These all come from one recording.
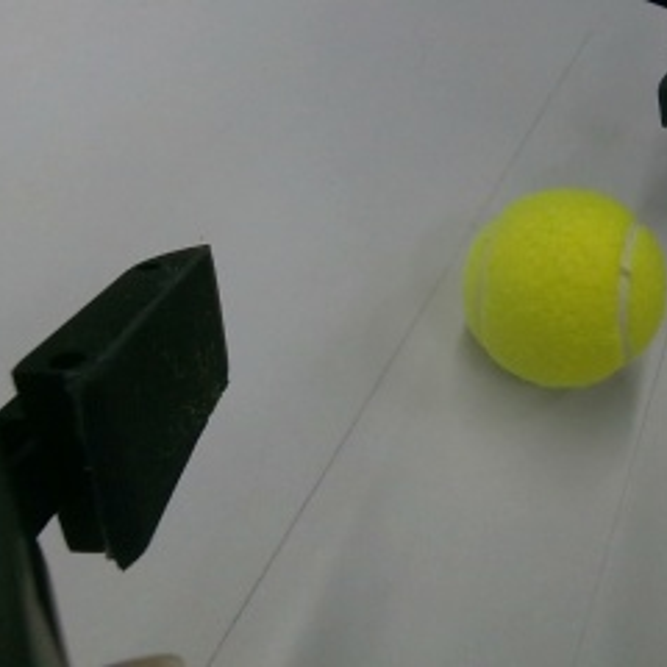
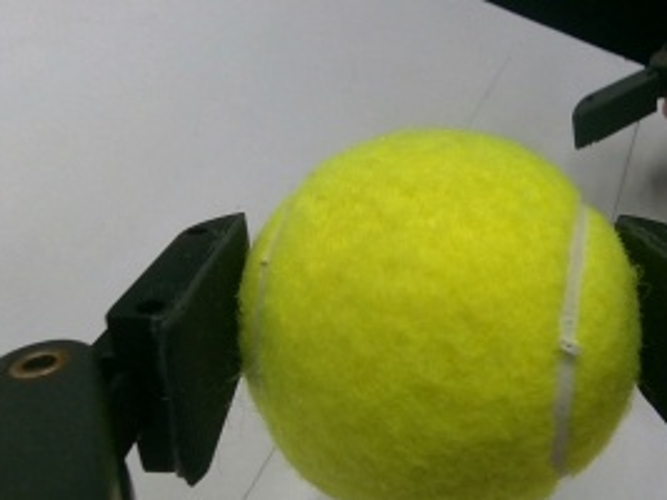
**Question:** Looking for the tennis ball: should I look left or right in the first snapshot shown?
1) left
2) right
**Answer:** 2) right

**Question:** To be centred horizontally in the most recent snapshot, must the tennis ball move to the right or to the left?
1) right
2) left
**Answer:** 2) left

